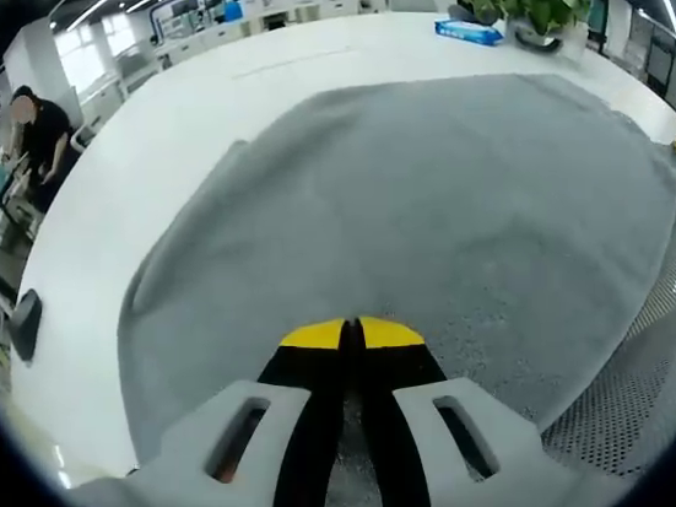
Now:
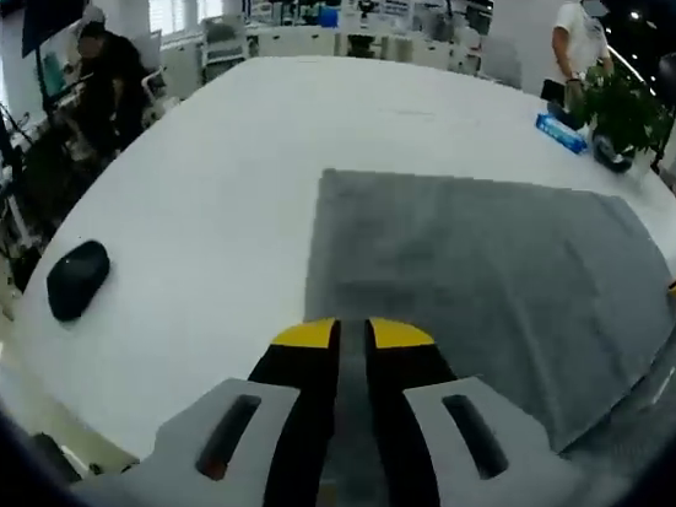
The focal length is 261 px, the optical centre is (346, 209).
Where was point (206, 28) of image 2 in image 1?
[120, 65]
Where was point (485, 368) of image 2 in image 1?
hidden
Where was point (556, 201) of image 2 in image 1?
[451, 90]
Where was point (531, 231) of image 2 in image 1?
[402, 128]
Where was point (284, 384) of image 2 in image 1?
on the gripper
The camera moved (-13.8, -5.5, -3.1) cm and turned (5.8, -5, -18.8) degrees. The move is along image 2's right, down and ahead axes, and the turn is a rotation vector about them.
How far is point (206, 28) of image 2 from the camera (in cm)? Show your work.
Same point in image 1: (120, 65)
Lens distortion: too large to triangulate
Depth by eye: about 176.3 cm
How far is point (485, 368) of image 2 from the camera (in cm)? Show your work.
Same point in image 1: hidden, so can't triangulate
Depth by eye: about 14.9 cm
